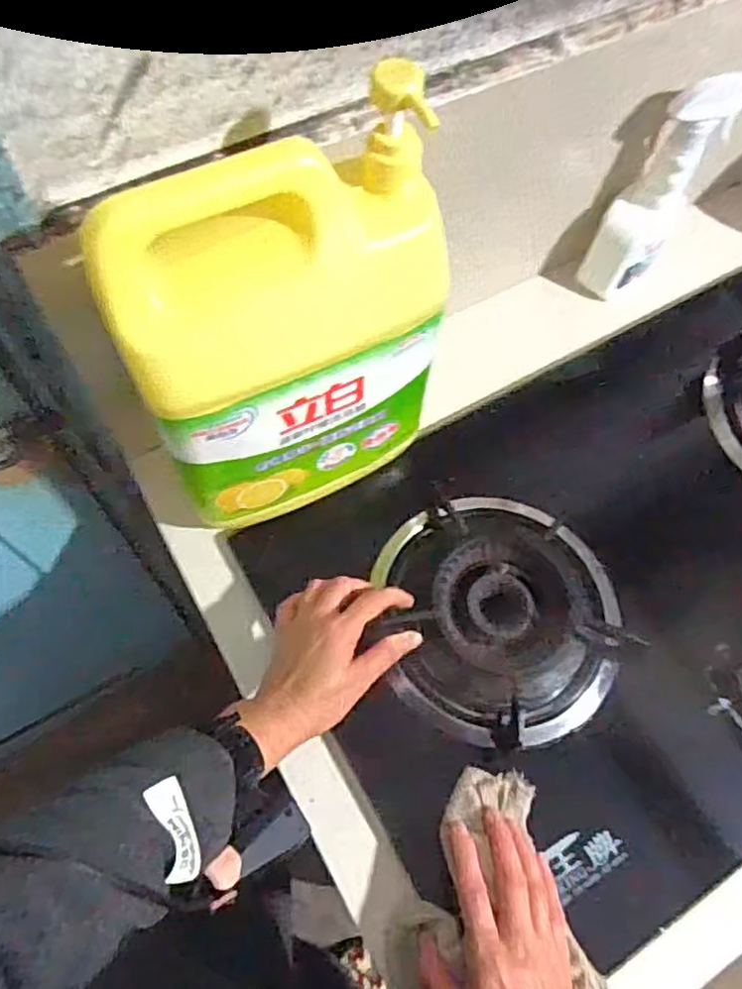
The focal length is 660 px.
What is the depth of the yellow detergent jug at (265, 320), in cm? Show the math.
Edges: (90, 292), (437, 116)
Physical size ≈ 28.8 cm
Size in pixels = √((437 - 90)² + (292 - 116)²) = 389 px
Distance from the camera = focal length × physical size / size in pixels = 660 × 28.8 / 389 = 48.9 cm
